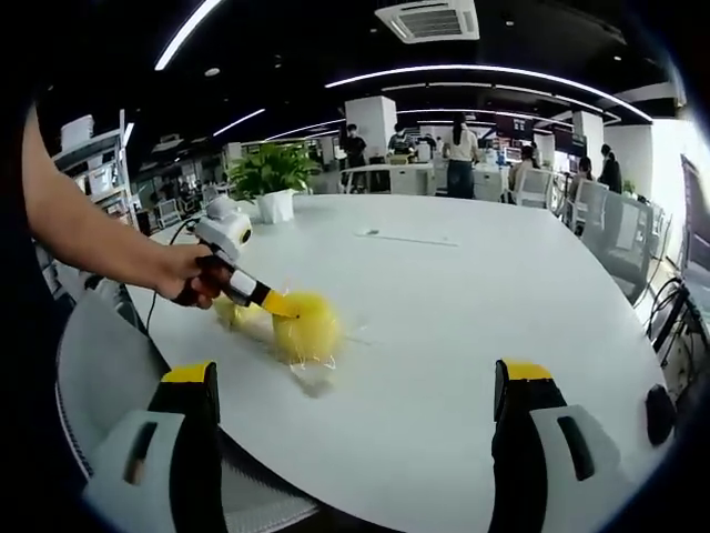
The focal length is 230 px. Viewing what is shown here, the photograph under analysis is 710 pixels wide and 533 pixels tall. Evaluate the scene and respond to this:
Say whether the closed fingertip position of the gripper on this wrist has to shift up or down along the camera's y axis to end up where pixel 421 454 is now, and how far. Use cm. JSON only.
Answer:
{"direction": "down", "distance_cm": 11.4}

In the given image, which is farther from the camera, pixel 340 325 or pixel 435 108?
pixel 435 108

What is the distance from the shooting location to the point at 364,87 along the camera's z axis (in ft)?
12.877

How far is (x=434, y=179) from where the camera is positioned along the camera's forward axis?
3.053m

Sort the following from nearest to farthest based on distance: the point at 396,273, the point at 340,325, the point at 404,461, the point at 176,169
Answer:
the point at 404,461 → the point at 340,325 → the point at 396,273 → the point at 176,169

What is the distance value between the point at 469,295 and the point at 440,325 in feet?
0.316

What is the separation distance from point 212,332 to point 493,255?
1.971 feet

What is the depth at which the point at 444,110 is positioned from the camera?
459.2cm

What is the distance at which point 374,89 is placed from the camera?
4074 mm

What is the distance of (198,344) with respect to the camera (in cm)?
29.5

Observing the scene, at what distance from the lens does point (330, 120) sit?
4.907m

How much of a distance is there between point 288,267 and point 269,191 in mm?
451

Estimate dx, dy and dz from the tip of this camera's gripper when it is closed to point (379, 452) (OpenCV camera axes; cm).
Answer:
(0.9, 11.4, 3.1)

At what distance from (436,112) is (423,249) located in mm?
5837

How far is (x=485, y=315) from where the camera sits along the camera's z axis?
1.025 feet

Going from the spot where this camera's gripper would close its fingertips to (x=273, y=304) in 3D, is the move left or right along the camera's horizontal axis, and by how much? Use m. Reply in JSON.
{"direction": "left", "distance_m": 0.113}

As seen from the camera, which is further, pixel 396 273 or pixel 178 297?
pixel 396 273

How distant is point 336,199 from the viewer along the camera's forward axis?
126.4 centimetres

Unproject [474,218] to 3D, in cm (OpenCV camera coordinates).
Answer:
(42.6, -16.3, 76.7)

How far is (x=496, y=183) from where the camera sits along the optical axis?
8.289 ft

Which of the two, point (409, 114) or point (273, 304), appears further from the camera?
point (409, 114)

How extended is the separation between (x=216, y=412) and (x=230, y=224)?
0.253 metres

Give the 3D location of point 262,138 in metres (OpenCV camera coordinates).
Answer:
(-2.469, -3.256, 5.147)

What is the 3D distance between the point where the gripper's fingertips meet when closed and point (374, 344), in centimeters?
17.3

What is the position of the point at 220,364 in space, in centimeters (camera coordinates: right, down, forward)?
(-18.9, 14.1, 26.2)

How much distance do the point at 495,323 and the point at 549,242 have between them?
47.7 cm

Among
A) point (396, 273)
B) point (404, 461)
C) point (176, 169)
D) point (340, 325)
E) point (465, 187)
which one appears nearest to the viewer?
point (404, 461)
